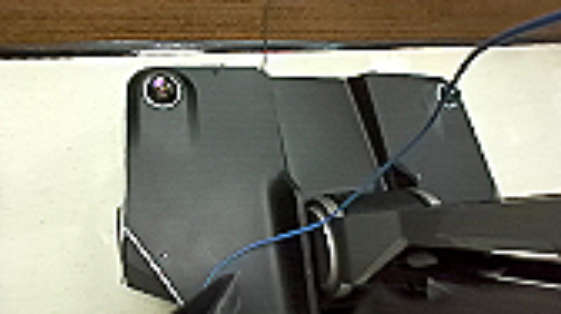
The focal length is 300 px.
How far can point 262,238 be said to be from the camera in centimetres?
42.2

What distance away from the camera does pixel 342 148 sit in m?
0.555

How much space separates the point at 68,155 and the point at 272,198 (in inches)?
18.54

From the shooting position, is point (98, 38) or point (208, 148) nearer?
point (208, 148)

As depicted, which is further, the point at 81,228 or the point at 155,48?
the point at 155,48

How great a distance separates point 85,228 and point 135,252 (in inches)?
11.70

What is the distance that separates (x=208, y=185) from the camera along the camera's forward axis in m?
0.433

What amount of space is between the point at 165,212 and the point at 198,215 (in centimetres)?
4.4

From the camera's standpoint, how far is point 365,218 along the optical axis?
33.9 cm

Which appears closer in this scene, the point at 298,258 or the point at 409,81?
the point at 298,258

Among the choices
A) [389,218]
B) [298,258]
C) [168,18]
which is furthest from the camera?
[168,18]

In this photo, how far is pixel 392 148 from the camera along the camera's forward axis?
21.70 inches

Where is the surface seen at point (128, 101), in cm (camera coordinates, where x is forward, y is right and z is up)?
(43.7, -21.9, 8.0)

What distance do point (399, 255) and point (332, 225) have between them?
8.2cm

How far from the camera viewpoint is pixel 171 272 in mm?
389

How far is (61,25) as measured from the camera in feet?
2.291

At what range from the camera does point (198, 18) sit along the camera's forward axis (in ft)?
2.565

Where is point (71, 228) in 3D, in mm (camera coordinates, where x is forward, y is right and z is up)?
(595, -410, -141)

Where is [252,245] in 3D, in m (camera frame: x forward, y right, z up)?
(0.415, -0.039, -0.121)

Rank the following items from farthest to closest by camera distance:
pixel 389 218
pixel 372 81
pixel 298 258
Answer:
pixel 372 81 > pixel 298 258 > pixel 389 218

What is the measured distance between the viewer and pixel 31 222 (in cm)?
59.6

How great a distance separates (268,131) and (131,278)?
0.903 feet

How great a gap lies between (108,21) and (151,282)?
2.105 ft
